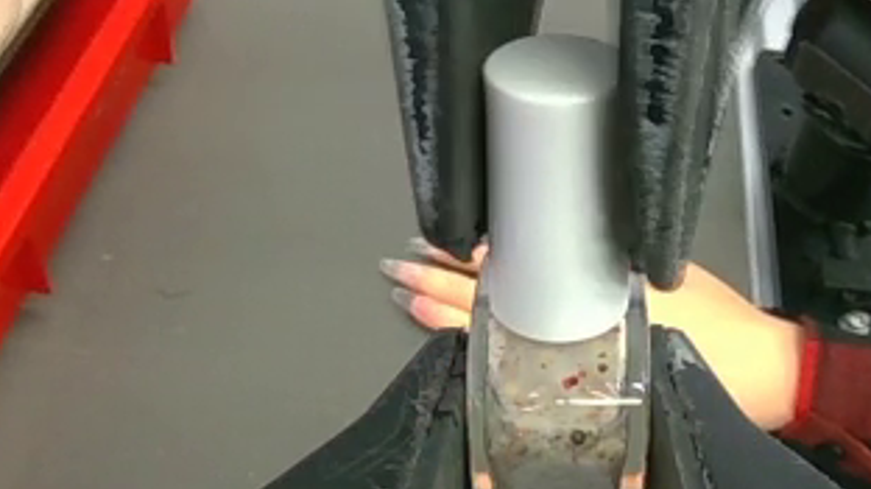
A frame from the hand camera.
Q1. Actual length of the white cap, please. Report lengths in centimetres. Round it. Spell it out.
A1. three centimetres

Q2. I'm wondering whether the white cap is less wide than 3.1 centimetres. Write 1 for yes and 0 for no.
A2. 1

